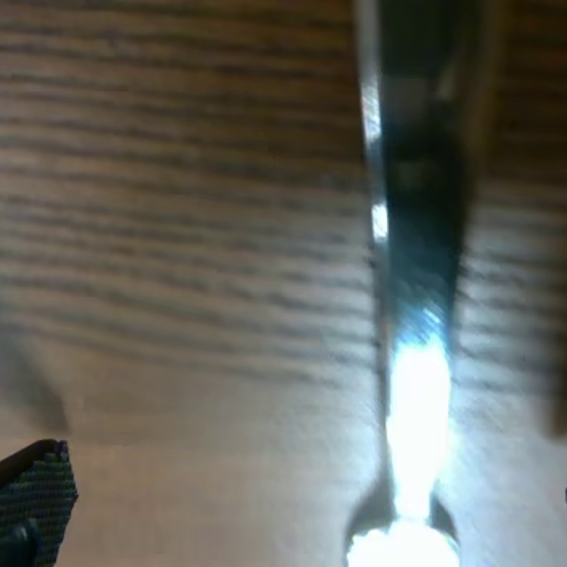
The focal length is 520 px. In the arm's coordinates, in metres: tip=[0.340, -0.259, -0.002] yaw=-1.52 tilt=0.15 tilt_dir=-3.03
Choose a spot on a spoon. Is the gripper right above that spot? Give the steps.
Spoon: at (407, 18)
Where the gripper would land: (313, 436)
Gap right in the image ~ 0.010 m
Gap up in the image ~ 0.074 m
Image right, in the arm's axes = (cos(yaw), sin(yaw)) = (cos(-1.52), sin(-1.52)) = (0.051, -0.999)
Image up, in the arm's axes = (-sin(yaw), cos(yaw)) = (0.999, 0.051)
Move = gap right * image right + gap up * image up = 0.010 * (0.051, -0.999) + 0.074 * (0.999, 0.051) = (0.074, -0.006) m
Goal = tip + move = (0.340, -0.259) + (0.074, -0.006) = (0.414, -0.265) m
Length of the move = sqrt(0.074**2 + (-0.006)**2) = 0.074 m
Lined up (within 0.02 m)? 0.074 >= 0.02, so no
